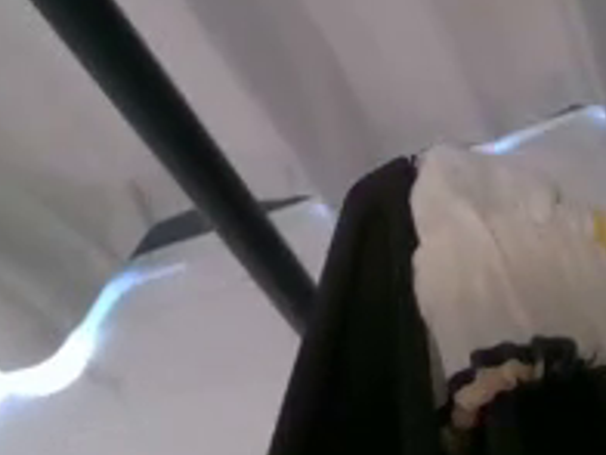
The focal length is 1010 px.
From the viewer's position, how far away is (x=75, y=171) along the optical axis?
1521 millimetres

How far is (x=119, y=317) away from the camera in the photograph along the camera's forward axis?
1.644 meters

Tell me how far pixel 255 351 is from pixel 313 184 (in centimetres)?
26.3

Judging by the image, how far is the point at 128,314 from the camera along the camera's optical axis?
1.640 meters

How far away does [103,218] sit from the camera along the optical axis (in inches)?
64.09

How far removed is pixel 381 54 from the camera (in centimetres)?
139.4

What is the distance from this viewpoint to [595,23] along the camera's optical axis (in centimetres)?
134.0

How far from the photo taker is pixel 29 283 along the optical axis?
1.610 meters

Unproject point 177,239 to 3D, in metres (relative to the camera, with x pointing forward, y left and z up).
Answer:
(1.653, 0.202, -0.020)

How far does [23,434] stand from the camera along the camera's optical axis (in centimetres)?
158.6

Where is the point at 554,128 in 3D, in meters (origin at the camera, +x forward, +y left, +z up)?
(1.493, -0.377, 0.147)

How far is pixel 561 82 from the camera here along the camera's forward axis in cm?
144.3

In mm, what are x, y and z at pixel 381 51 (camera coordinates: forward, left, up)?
(1388, -110, 243)
